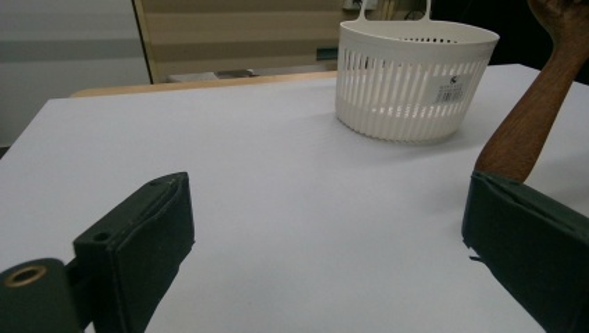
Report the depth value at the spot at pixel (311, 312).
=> 15.9 cm
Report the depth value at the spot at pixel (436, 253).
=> 19.5 cm
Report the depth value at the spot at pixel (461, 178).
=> 26.6 cm
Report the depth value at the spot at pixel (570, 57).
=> 18.6 cm
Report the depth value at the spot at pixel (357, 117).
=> 31.7 cm
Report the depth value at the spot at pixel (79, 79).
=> 120.5 cm
